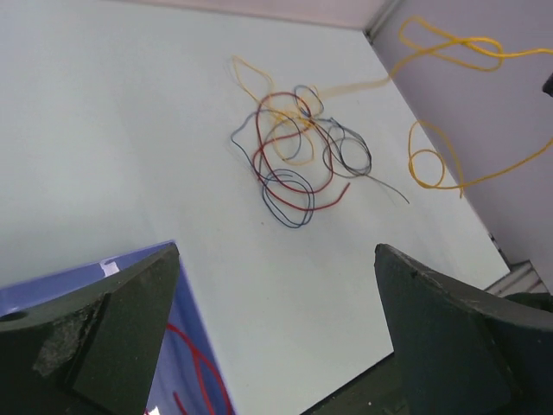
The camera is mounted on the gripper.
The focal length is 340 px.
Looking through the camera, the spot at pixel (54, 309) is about 3 inches away.
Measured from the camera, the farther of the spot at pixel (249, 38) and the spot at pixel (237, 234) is the spot at pixel (249, 38).
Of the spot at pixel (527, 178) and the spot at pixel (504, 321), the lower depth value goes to the spot at pixel (504, 321).
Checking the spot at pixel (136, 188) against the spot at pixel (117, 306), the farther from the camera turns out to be the spot at pixel (136, 188).
